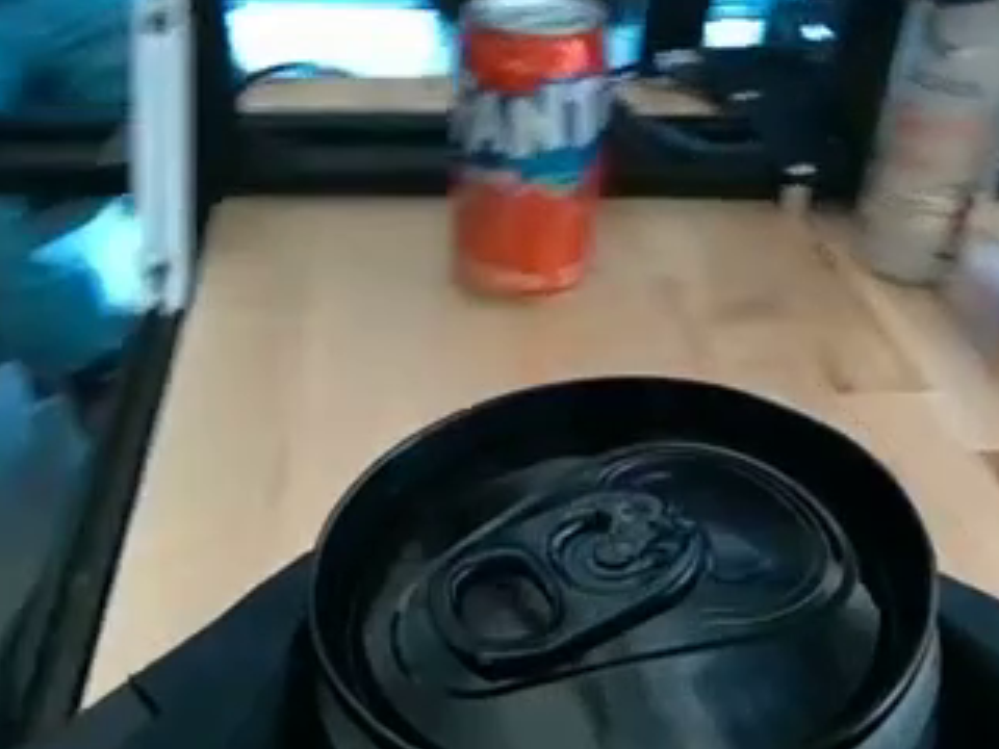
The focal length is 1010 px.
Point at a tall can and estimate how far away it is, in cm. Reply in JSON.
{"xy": [613, 688], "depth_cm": 8.1}
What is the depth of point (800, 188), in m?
0.555
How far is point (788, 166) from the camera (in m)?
0.554
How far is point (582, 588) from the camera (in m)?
0.088
